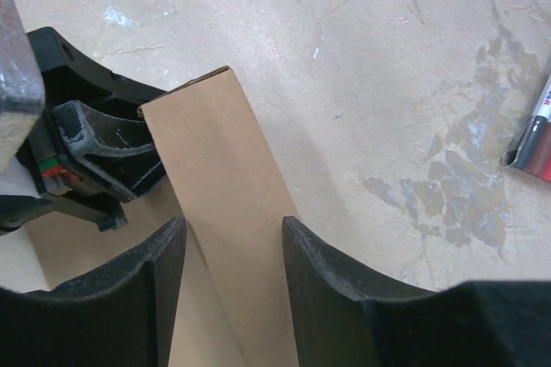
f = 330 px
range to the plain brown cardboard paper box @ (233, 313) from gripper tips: 41 mm
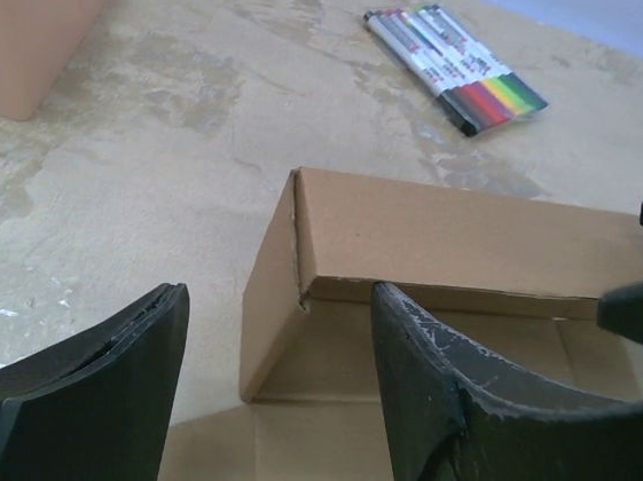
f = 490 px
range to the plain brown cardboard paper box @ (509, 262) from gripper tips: 77 mm
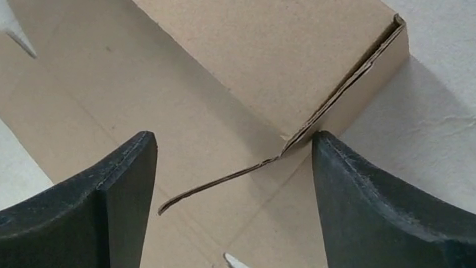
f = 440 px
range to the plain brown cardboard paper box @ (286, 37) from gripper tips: 44 mm
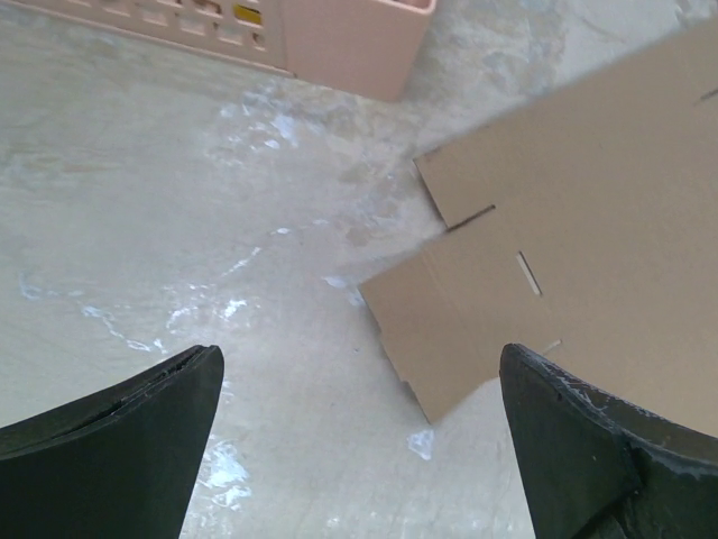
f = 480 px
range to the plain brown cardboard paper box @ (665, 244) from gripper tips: 261 mm
